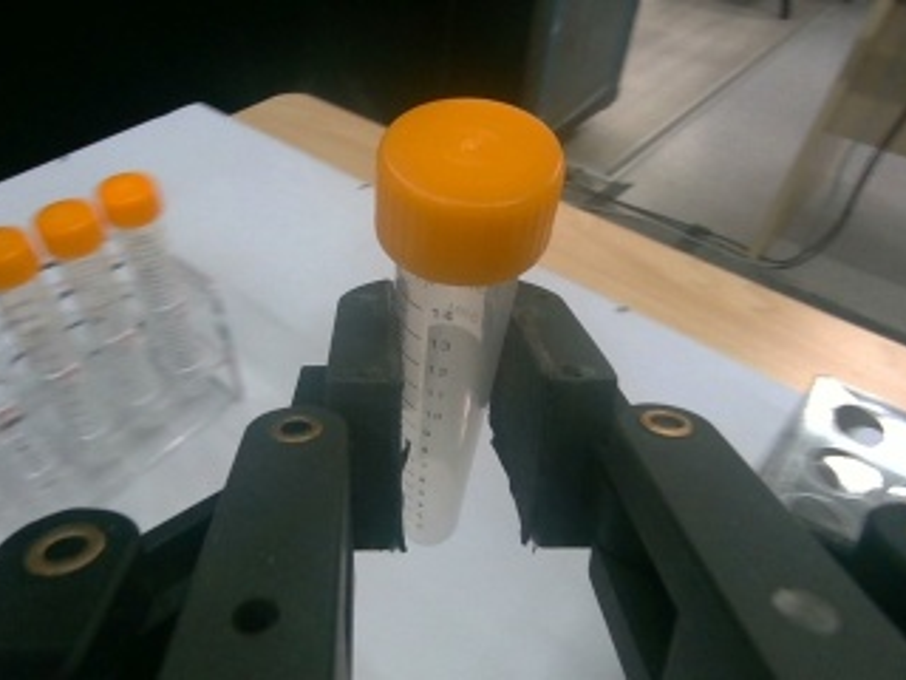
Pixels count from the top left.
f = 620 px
Prompt: Suppose a depth sensor's output is colored so far things are bright and near things are dark. Which of the orange-capped tube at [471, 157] or the orange screw cap at [66, 219] shows up darker?
Response: the orange-capped tube

Prompt: Would it be incorrect to say the orange screw cap at [66, 219] sits farther from the lens than the orange-capped tube?
Response: no

Prompt: Would a right-to-left scan of this photo reach the orange screw cap at [66, 219] before the orange-capped tube?
Response: no

Prompt: A person stands across from the camera looking straight at it. To that person, is the orange-capped tube on the right or left side of the orange screw cap at [66, 219]?
Response: left

